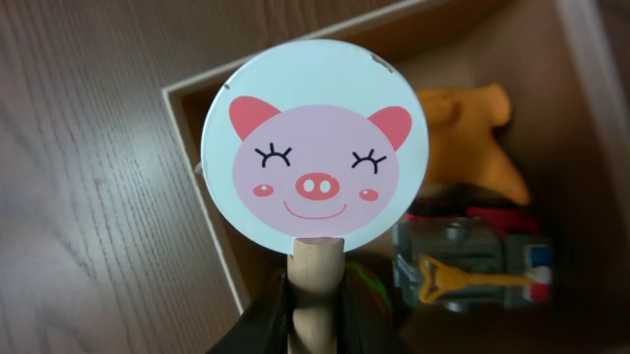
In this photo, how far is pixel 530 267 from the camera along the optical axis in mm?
170

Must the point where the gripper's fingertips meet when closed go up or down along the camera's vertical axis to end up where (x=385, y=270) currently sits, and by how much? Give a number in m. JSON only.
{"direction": "down", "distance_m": 0.034}

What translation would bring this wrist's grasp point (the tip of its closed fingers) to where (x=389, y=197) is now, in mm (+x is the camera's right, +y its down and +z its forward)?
(21, -29, -9)

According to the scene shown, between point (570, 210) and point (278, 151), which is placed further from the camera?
point (570, 210)

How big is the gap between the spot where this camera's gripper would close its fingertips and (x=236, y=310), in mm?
175

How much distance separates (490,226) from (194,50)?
23.1cm

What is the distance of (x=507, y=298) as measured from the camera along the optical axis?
17.0cm

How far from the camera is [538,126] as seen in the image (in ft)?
0.576

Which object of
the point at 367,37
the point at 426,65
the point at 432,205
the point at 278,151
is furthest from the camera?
the point at 426,65

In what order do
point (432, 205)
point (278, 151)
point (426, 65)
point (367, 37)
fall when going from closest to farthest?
point (278, 151)
point (367, 37)
point (432, 205)
point (426, 65)

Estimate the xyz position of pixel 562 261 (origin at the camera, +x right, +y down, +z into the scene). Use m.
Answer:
(0.145, 0.050, 0.183)

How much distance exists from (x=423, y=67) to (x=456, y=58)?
2.4 cm

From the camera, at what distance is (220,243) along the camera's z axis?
0.142m

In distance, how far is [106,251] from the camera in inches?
9.62

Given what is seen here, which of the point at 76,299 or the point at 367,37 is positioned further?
the point at 76,299

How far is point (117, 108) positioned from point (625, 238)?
31.4 cm

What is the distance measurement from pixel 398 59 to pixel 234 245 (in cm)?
16.6

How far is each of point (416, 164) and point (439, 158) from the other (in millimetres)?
101

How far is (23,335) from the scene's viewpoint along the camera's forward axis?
0.816 feet

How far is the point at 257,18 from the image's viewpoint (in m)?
0.236

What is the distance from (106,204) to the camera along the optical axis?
0.796 ft

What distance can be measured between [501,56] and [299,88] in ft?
0.570

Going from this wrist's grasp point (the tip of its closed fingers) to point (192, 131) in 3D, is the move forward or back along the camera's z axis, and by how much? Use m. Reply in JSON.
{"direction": "forward", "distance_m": 0.055}

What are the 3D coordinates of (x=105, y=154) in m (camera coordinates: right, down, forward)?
(-0.156, -0.016, 0.240)

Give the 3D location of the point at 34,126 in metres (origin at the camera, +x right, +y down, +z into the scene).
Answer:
(-0.210, -0.037, 0.240)

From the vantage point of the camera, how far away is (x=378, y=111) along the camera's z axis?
0.079m
